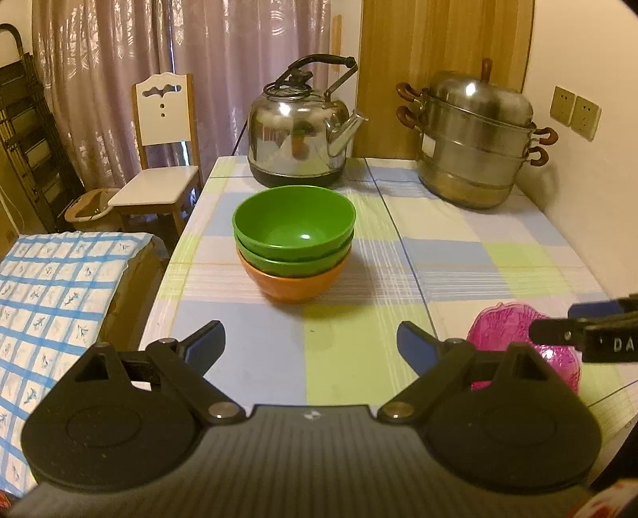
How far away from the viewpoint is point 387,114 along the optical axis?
0.699 meters

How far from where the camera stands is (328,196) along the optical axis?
40.1 centimetres

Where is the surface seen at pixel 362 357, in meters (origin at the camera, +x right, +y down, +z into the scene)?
(0.060, 0.125, 0.344)

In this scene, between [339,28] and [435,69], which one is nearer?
[435,69]

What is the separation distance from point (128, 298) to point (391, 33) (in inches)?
41.70

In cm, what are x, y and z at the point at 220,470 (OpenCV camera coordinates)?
(-1.6, 3.9, 4.1)

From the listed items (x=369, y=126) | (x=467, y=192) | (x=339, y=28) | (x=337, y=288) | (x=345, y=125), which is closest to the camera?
(x=337, y=288)

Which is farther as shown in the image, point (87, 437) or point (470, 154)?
point (470, 154)

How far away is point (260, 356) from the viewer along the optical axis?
33.8 centimetres

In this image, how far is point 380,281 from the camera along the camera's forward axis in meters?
0.441

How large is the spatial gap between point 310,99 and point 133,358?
1.860 ft

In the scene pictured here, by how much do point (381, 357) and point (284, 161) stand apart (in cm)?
41.6

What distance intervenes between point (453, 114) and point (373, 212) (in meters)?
0.267

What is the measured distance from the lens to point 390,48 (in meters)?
0.582

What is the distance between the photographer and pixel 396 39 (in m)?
0.565

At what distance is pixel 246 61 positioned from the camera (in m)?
1.277

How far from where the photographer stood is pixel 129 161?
60.23 inches

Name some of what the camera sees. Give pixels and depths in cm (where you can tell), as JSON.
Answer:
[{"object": "checked tablecloth", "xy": [458, 255], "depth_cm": 49.0}, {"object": "stacked steel steamer pot", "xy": [474, 139], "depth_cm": 50.2}, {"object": "steel kettle", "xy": [301, 127], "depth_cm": 53.9}, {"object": "pink glass plate", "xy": [514, 330]}, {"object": "white chair", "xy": [159, 159], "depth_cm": 153.9}]
